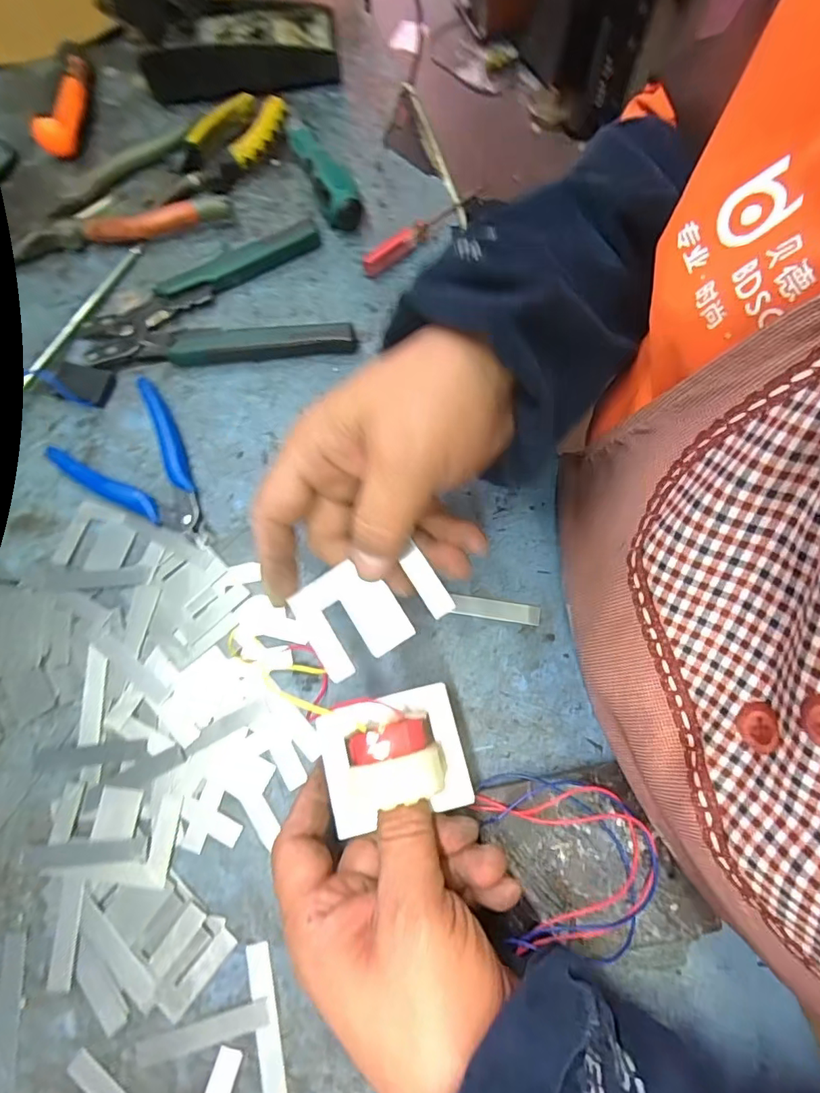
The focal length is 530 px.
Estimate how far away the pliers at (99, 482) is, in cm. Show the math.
Edge pixels: (45, 450), (206, 541)
Real size across the line of sight ≈ 11.9 cm
Size in the image = √((206 − 45)² + (541 − 450)²) = 185 px
Distance from the camera = focal length × real size / size in the image = 530 × 11.9 / 185 = 34.1 cm
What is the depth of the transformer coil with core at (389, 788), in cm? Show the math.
Edge pixels: (325, 778), (461, 740)
Real size across the line of sight ≈ 6.7 cm
Size in the image = √((461 − 325)² + (778 − 740)²) = 141 px
Distance from the camera = focal length × real size / size in the image = 530 × 6.7 / 141 = 25.2 cm
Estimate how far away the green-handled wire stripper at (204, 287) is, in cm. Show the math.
Edge pixels: (83, 333), (321, 245)
Real size across the line of sight ≈ 18.1 cm
Size in the image = √((321 − 83)² + (333 − 245)²) = 254 px
Distance from the camera = focal length × real size / size in the image = 530 × 18.1 / 254 = 37.8 cm
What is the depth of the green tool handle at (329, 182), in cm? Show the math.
Edge pixels: (293, 116), (350, 233)
Real size across the line of sight ≈ 10.0 cm
Size in the image = √((350 − 293)² + (233 − 116)²) = 130 px
Distance from the camera = focal length × real size / size in the image = 530 × 10.0 / 130 = 40.8 cm
